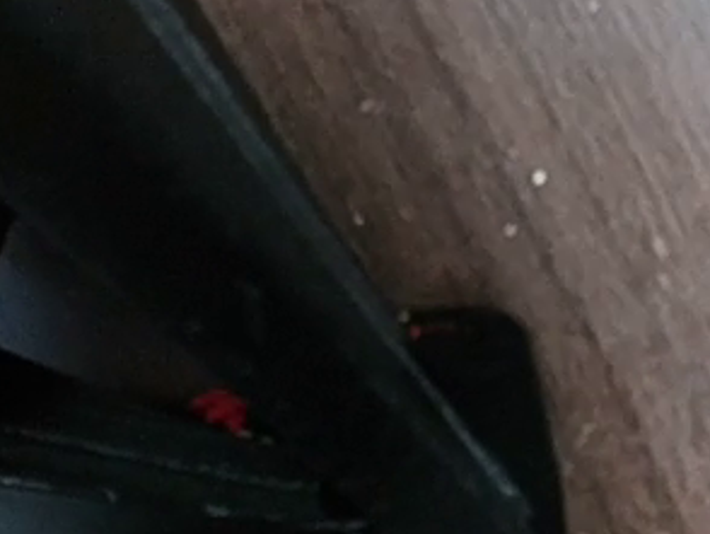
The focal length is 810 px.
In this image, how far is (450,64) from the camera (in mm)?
89

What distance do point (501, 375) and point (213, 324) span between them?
3.8 centimetres

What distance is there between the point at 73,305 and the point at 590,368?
0.073m

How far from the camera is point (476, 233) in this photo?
8.8 cm

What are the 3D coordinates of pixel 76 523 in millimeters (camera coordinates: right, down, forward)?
(-25, 21, 65)

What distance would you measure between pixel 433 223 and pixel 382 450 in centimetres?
3.2

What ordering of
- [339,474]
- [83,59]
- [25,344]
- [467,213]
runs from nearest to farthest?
[83,59], [339,474], [467,213], [25,344]

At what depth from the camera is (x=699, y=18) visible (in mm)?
77

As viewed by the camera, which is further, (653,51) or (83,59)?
(653,51)

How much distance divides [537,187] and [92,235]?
0.051 m

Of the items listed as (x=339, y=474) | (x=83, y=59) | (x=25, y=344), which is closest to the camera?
(x=83, y=59)

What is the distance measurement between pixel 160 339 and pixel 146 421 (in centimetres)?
2.6

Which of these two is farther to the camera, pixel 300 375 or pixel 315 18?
pixel 315 18

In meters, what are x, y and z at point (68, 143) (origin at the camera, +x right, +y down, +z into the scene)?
(-0.017, -0.007, 0.045)

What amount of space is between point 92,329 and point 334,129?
45 millimetres

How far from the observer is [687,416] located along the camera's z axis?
0.079 m

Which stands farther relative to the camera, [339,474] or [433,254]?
[433,254]

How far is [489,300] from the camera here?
0.289 feet

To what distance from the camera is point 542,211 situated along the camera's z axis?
8.5cm

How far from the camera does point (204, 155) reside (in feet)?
0.163

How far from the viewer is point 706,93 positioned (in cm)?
7.7

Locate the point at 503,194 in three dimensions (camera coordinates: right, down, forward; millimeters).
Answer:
(16, -8, 87)

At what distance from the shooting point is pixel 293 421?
62 millimetres
